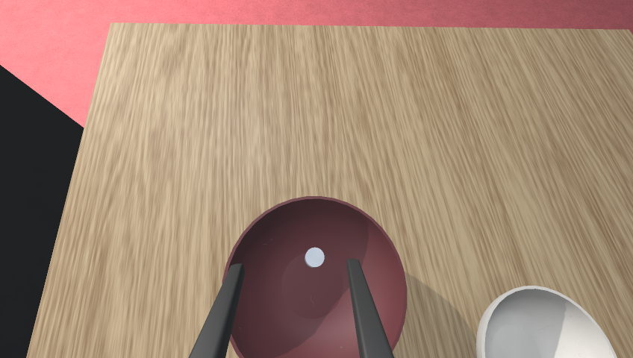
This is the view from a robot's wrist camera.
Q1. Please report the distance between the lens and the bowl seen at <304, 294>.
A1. approximately 284 millimeters

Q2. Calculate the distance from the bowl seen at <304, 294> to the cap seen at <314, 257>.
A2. approximately 42 millimeters

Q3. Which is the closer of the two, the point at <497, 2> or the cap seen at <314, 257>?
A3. the cap seen at <314, 257>

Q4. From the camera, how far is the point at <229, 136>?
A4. approximately 351 millimeters

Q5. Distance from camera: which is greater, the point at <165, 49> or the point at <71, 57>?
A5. the point at <71, 57>

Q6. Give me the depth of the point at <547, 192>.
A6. approximately 365 millimeters

